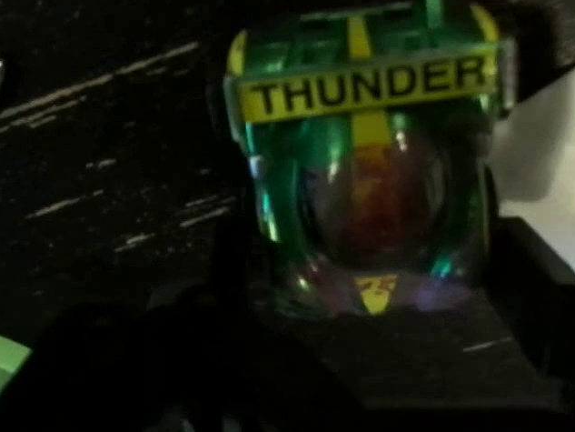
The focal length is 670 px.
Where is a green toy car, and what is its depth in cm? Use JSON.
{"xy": [368, 89], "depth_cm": 13.0}
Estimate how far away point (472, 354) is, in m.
0.195
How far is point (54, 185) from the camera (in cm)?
18.5
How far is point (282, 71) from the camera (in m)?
0.130
